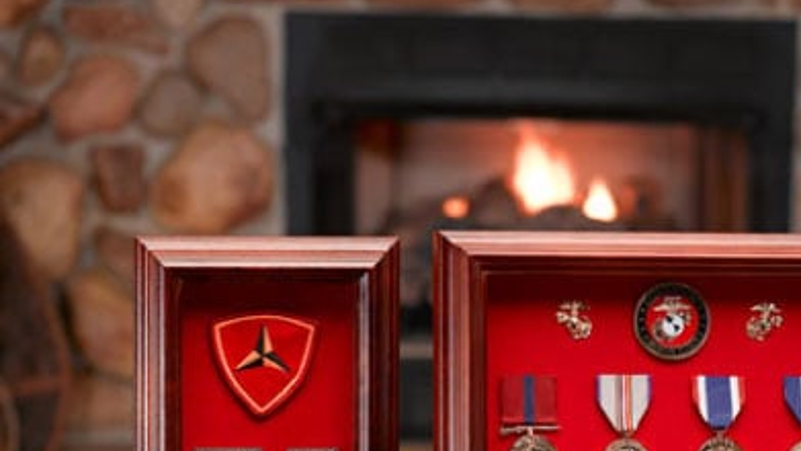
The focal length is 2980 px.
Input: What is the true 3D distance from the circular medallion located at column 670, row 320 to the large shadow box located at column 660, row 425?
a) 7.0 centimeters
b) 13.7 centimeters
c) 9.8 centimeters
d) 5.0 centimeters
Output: a) 7.0 centimeters
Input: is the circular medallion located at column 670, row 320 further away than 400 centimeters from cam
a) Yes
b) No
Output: b) No
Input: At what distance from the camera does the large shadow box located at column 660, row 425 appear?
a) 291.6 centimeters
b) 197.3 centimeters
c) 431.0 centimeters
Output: b) 197.3 centimeters
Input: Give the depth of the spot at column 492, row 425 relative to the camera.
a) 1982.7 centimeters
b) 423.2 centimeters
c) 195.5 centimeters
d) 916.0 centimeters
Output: c) 195.5 centimeters
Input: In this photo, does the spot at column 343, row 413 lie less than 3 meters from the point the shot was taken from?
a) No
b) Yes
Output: b) Yes
